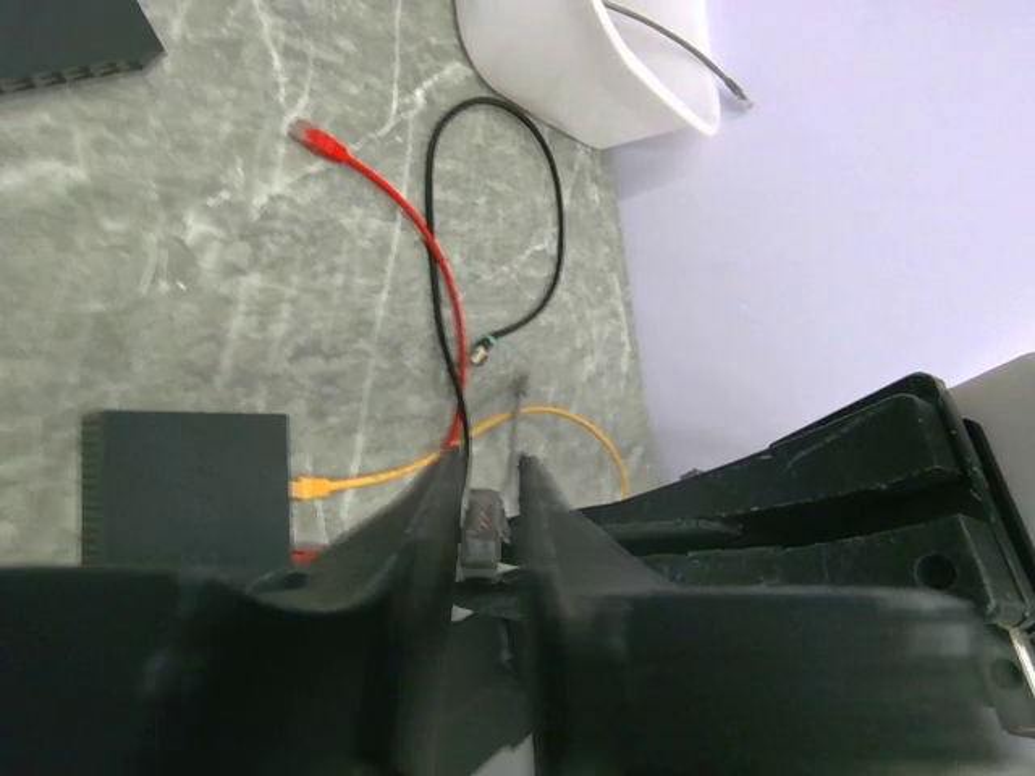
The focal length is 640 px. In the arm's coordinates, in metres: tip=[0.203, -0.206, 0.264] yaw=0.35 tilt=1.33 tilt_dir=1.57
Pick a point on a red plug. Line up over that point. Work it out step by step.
Red plug: pixel (314, 138)
Spot straight below the gripper: (60, 506)
Error right in the image: about 0.097 m
Error up in the image: about 0.252 m
Image right, in the arm's axes = (cos(yaw), sin(yaw)) = (cos(0.35), sin(0.35)) = (0.939, 0.343)
Image up, in the arm's axes = (-sin(yaw), cos(yaw)) = (-0.343, 0.939)
Move = error right * image right + error up * image up = 0.097 * (0.939, 0.343) + 0.252 * (-0.343, 0.939) = (0.005, 0.270) m
Goal = tip + move = (0.203, -0.206) + (0.005, 0.270) = (0.208, 0.064) m
Length of the move = sqrt(0.005^2 + 0.270^2) = 0.270 m
Lined up already (within 0.02 m)? 0.270 >= 0.02, so no
